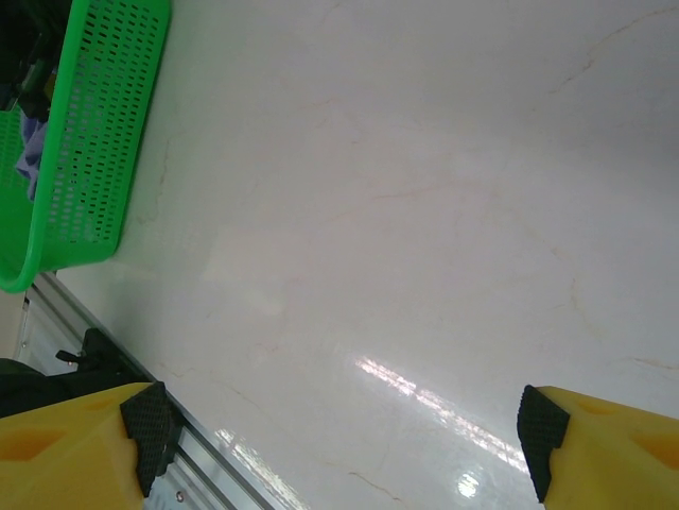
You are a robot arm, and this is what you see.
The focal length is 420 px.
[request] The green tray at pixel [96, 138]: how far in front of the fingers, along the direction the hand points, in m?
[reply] 0.343 metres.
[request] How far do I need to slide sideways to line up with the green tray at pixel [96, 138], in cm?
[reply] 24.2 centimetres left.
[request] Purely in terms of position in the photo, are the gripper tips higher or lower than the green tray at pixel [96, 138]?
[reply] Lower.
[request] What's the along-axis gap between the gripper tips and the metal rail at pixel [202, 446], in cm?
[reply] 19.3 centimetres.
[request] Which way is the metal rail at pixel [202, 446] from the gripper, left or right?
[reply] Left.
